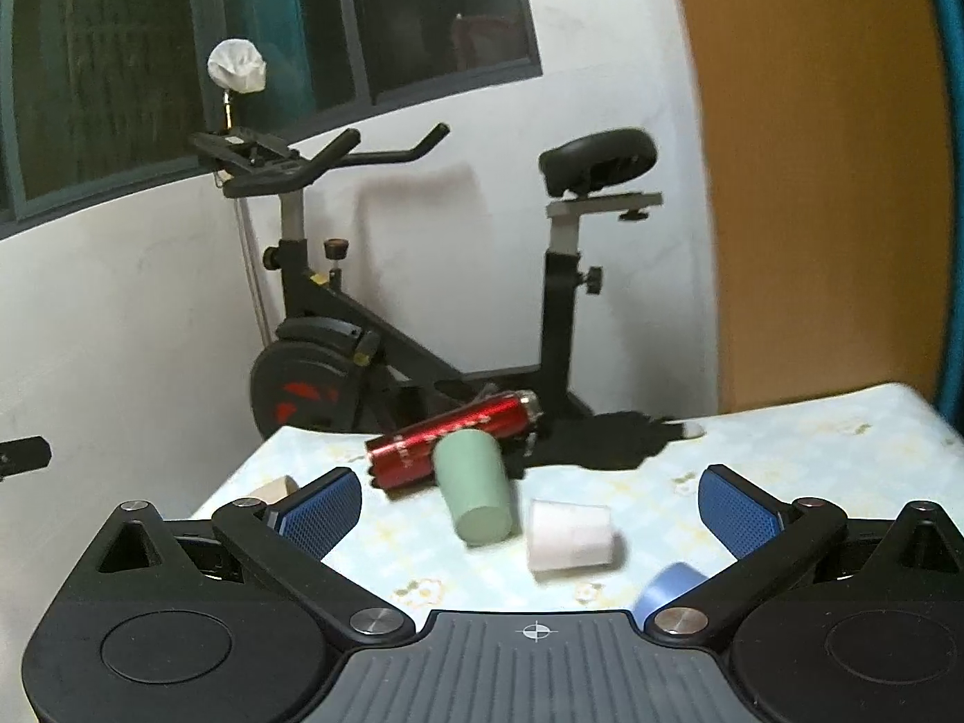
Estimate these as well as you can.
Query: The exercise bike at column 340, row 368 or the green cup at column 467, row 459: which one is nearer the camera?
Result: green cup
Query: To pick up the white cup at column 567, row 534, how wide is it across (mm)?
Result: 68
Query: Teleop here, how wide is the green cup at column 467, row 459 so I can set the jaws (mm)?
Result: 62
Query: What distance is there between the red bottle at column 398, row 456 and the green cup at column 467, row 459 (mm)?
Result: 90
